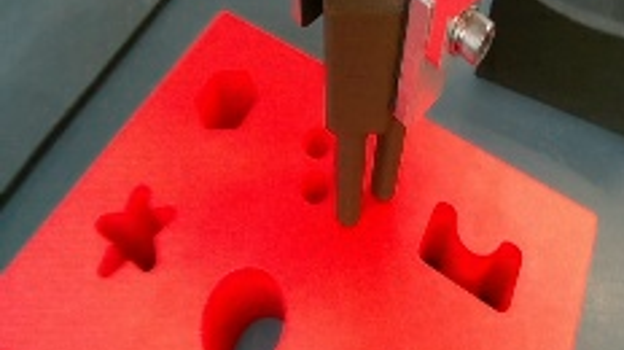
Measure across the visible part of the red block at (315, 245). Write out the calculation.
Physical span ≈ 25.9 cm
Opposite edges: (30, 245), (590, 245)
Apparent span = 590 - 30 = 560 px
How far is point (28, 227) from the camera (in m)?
0.259
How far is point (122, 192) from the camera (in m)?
0.210
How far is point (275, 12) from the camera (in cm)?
34.0
